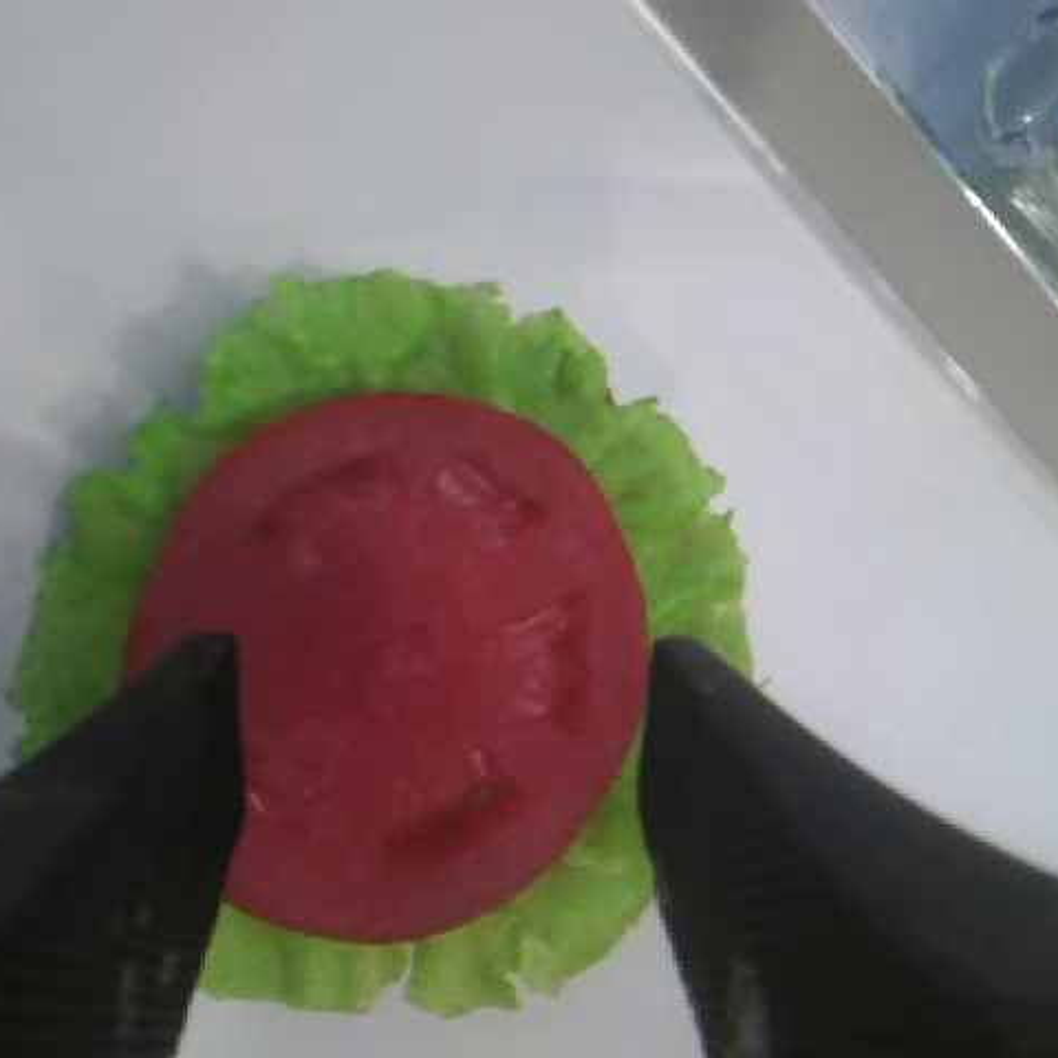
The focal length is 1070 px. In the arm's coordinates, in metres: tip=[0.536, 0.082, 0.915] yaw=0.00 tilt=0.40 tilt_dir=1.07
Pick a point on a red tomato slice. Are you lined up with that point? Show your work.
Red tomato slice: at (417, 567)
Spot straight below the gripper: (395, 658)
Error right in the picture ≈ 0.004 m
Error up in the picture ≈ 0.013 m
Picture right, in the arm's axes = (cos(yaw), sin(yaw)) = (cos(0.00), sin(0.00)) = (1.000, 0.000)
Picture up, in the arm's axes = (-sin(yaw), cos(yaw)) = (0.000, 1.000)
Move = error right × picture right + error up × picture up = 0.004 × (1.000, 0.000) + 0.013 × (0.000, 1.000) = (0.004, 0.013) m
New position = tip + move = (0.536, 0.082) + (0.004, 0.013) = (0.540, 0.095) m
Distance to move = √(0.004² + 0.013²) = 0.014 m
Lined up (within 0.02 m)? 0.014 < 0.02, so yes
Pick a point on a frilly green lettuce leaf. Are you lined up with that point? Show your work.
Frilly green lettuce leaf: at (316, 342)
Spot straight below the gripper: (395, 658)
Error right in the picture ≈ -0.011 m
Error up in the picture ≈ 0.047 m
Picture right, in the arm's axes = (cos(yaw), sin(yaw)) = (cos(0.00), sin(0.00)) = (1.000, 0.000)
Picture up, in the arm's axes = (-sin(yaw), cos(yaw)) = (0.000, 1.000)
Move = error right × picture right + error up × picture up = -0.011 × (1.000, 0.000) + 0.047 × (0.000, 1.000) = (-0.011, 0.047) m
New position = tip + move = (0.536, 0.082) + (-0.011, 0.047) = (0.525, 0.129) m
Distance to move = √((-0.011)² + 0.047²) = 0.048 m
Lined up (within 0.02 m)? 0.048 ≥ 0.02, so no
